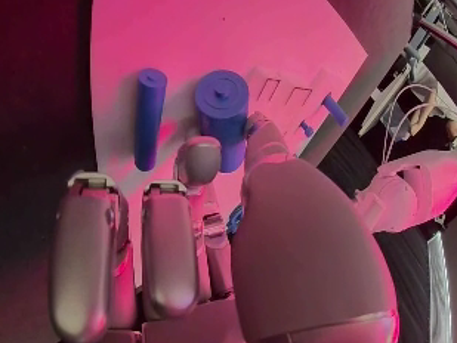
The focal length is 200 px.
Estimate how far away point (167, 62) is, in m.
0.09
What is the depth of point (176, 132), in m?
0.13
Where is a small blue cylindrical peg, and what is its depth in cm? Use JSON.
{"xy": [330, 104], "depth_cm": 26.1}
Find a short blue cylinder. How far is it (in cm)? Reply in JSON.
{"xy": [219, 96], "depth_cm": 11.5}
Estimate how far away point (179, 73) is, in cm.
10.4
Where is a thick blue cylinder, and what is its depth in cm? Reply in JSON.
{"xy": [151, 82], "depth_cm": 8.1}
